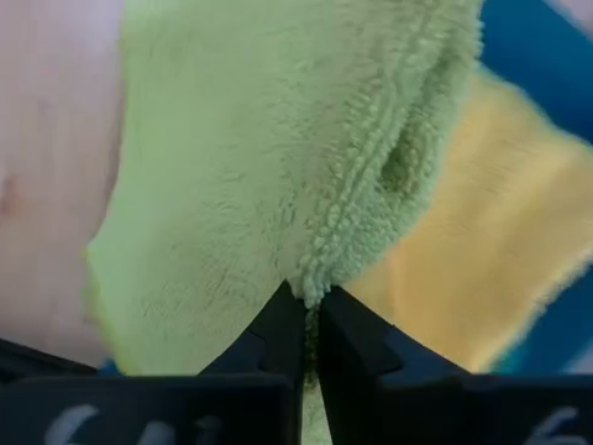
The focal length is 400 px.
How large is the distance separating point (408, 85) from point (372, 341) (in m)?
0.07

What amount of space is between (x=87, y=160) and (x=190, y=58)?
0.09 m

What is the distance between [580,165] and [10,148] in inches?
10.30

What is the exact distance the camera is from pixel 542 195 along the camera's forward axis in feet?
0.51

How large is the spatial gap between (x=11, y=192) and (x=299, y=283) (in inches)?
7.74

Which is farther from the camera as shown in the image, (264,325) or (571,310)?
(571,310)

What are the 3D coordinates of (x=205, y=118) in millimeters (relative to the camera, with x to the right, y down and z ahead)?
(-36, -41, 155)

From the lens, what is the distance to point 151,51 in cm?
17.0

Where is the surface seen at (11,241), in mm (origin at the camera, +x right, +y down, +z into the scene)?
(-165, 11, 219)

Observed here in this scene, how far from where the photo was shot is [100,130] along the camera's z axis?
0.669ft

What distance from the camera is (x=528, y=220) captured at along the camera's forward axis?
157mm

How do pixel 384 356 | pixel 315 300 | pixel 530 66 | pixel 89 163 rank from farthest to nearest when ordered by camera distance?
1. pixel 89 163
2. pixel 530 66
3. pixel 315 300
4. pixel 384 356

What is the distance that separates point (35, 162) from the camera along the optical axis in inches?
8.11

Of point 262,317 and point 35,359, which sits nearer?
point 262,317

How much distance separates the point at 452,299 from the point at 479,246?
2.4cm

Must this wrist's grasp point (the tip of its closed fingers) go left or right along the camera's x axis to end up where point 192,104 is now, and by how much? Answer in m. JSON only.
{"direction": "left", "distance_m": 0.045}

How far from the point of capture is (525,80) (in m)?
0.19

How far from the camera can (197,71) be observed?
157 millimetres

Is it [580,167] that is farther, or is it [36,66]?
[36,66]

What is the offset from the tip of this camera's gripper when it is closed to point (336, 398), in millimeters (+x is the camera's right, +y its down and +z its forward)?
(6, 15, -30)

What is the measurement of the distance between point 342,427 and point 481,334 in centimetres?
11.1

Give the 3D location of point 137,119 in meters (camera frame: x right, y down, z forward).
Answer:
(-0.073, -0.047, 0.179)

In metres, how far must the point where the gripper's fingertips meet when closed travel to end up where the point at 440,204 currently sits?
0.08

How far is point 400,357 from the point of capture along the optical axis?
0.211ft

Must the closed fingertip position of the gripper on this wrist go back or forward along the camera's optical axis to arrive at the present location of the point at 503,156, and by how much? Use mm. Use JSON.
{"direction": "forward", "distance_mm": 45}

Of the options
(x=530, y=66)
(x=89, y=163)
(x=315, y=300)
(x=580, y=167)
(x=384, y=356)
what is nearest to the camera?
(x=384, y=356)

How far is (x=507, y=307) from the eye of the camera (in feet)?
0.53
